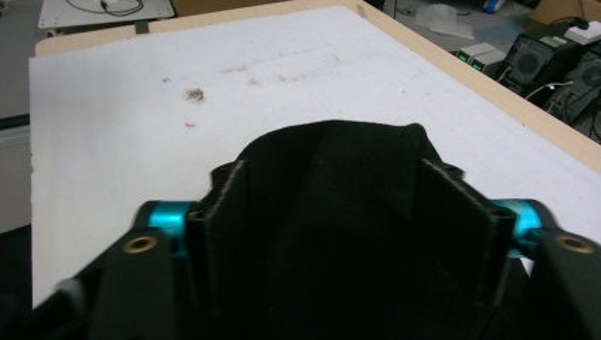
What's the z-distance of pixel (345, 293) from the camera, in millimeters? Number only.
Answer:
100
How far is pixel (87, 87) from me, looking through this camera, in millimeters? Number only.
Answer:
369
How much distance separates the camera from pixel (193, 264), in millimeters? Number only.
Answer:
70
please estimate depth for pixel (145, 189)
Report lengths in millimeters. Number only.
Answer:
273
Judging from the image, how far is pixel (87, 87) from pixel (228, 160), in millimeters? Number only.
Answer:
219
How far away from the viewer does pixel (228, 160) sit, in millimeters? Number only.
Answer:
302
